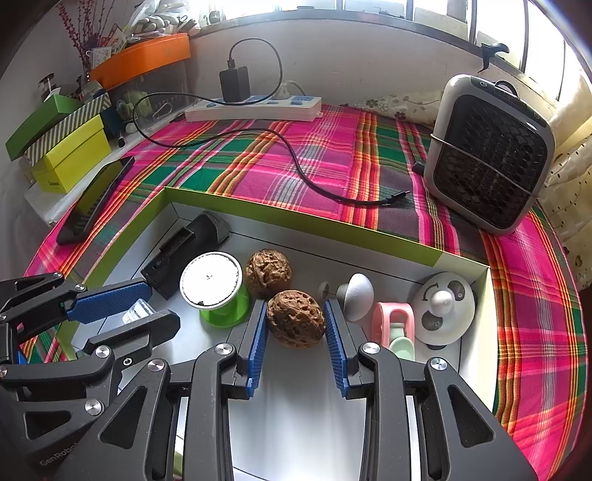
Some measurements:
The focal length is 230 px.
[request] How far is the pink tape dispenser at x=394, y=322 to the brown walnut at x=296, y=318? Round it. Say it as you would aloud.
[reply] Five centimetres.
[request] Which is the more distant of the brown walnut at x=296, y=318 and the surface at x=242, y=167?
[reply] The surface at x=242, y=167.
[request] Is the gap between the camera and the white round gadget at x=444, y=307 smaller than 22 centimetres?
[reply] Yes.
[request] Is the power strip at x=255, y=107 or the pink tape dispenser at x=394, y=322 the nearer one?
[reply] The pink tape dispenser.
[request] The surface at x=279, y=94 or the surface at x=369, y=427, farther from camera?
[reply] The surface at x=279, y=94.
